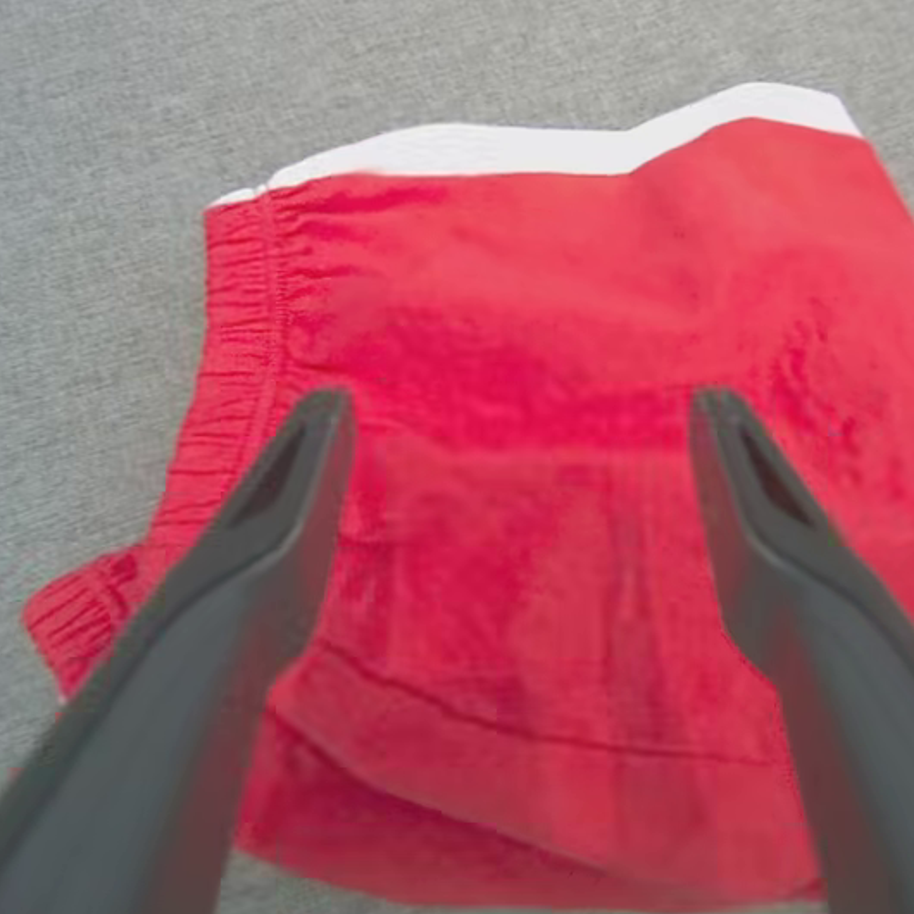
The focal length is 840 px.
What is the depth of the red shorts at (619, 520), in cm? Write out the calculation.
Physical size ≈ 18.1 cm
Edges: (609, 909), (629, 132)
Apparent size = √((629 - 609)² + (909 - 132)²) = 777 px
Distance from the camera = focal length · physical size / apparent size = 840 · 18.1 / 777 = 19.6 cm
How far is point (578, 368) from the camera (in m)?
0.175
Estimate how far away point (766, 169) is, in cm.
21.1
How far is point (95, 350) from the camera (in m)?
0.222
